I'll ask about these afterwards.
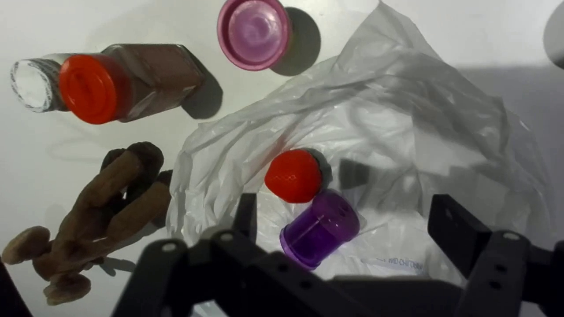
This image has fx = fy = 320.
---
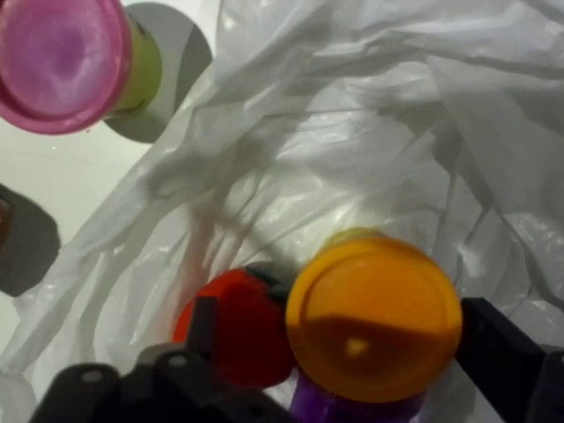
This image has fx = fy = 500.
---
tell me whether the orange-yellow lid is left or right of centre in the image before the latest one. Left
